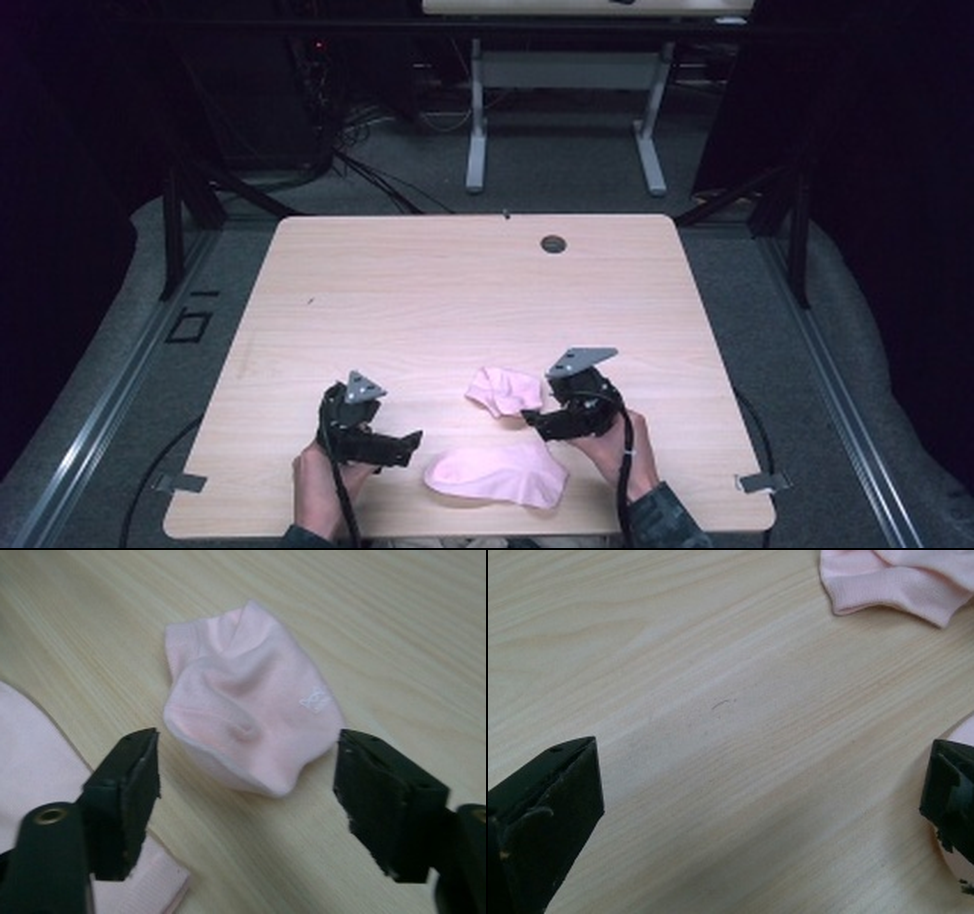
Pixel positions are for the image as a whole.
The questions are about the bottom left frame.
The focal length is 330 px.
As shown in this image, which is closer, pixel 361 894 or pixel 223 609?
pixel 361 894

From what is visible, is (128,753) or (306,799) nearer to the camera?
(128,753)

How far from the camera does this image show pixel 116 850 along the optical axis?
6.6 cm

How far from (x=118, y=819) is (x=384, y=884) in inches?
4.84

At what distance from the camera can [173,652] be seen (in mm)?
179

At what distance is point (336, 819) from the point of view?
15.2 centimetres

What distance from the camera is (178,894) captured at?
13.4 centimetres

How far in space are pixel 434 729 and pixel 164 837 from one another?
14.2 cm

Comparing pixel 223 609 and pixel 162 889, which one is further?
pixel 223 609

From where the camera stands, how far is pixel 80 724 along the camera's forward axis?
0.545 feet

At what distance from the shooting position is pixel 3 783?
0.495 ft

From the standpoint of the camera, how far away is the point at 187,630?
0.189m

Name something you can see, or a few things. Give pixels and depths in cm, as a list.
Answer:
- crumpled sock (250, 716): 15.4 cm

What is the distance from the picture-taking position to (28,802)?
14.6 cm

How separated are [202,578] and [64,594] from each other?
9.0cm

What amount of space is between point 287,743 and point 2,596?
0.676ft

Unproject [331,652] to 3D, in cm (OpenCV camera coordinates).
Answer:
(5.0, -4.5, 19.0)

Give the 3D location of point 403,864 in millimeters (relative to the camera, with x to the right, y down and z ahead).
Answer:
(34, 29, 73)
